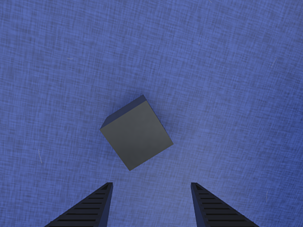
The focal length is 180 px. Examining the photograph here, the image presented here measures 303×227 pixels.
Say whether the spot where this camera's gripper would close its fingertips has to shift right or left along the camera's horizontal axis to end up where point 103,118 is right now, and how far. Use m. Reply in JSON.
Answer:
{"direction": "left", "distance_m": 0.047}

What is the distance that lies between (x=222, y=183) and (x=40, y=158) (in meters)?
0.194

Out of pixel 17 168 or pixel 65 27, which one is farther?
pixel 17 168

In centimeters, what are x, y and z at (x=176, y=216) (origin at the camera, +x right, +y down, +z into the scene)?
(2.8, 11.8, 21.1)

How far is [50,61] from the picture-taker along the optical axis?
0.163 m

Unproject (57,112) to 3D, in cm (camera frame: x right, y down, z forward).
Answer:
(-8.8, -0.1, 17.3)

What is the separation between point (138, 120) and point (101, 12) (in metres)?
0.101

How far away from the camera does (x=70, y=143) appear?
0.593 feet

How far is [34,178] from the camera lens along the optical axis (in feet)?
0.606

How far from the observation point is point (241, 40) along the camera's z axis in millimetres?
176

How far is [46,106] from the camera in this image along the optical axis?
171mm

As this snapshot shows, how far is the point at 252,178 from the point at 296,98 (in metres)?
0.099

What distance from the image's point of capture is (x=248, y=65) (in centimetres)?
18.2

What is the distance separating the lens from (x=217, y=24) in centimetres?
17.1

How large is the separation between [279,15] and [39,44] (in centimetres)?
22.2

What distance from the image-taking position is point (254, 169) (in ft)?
0.683

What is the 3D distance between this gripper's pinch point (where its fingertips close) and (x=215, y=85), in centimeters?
11.2

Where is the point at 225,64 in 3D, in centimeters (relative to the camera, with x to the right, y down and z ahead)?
(7.2, -4.7, 18.0)

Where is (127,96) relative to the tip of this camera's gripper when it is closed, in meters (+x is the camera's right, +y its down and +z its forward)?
(-0.023, -0.072, 0.032)

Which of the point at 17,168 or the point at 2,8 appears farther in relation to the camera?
the point at 17,168

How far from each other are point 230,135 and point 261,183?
0.245ft

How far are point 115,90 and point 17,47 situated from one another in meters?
0.089

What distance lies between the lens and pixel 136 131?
142mm
